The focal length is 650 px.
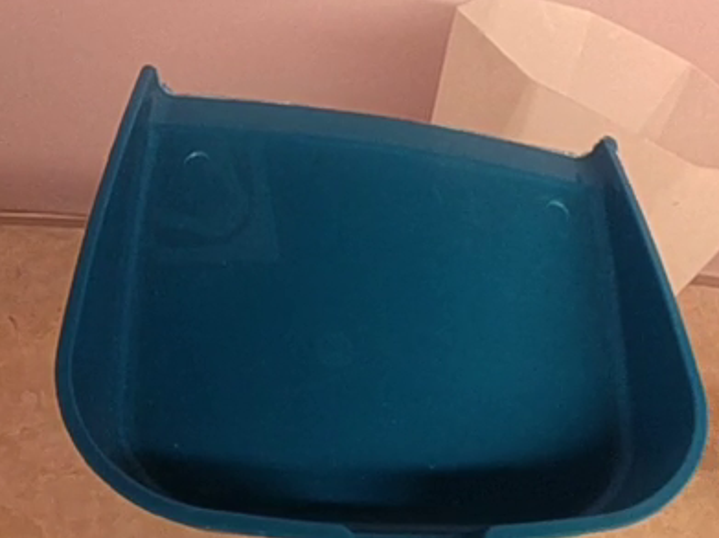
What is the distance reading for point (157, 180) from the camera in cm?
13.8

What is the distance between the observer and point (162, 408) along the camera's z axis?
113mm

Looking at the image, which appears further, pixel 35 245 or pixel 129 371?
pixel 35 245

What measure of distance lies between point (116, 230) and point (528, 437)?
9.0cm

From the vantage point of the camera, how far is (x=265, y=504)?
0.351ft

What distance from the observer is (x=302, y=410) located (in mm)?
117

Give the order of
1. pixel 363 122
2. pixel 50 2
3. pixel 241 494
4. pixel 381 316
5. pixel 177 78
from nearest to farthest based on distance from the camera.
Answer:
pixel 241 494 < pixel 381 316 < pixel 363 122 < pixel 50 2 < pixel 177 78

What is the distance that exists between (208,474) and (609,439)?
0.261 feet

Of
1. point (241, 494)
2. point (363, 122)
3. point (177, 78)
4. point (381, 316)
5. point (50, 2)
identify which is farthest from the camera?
point (177, 78)

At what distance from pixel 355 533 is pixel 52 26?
0.514 metres

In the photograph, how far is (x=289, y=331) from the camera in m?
0.125

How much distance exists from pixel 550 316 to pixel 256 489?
7.2 centimetres

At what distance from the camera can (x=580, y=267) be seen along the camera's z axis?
14.6cm

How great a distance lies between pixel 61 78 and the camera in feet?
1.635

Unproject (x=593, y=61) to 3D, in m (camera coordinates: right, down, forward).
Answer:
(0.175, -0.161, 0.458)

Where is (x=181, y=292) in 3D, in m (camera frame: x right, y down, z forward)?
(-0.035, 0.004, 0.125)

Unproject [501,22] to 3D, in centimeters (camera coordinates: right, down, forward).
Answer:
(9.6, -17.2, 42.3)

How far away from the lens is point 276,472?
11.0 cm

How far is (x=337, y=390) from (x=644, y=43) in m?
0.425

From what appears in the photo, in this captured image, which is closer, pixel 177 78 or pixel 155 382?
pixel 155 382

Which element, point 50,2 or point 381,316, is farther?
point 50,2

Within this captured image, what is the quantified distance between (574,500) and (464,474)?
0.91 inches

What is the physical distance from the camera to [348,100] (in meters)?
0.560
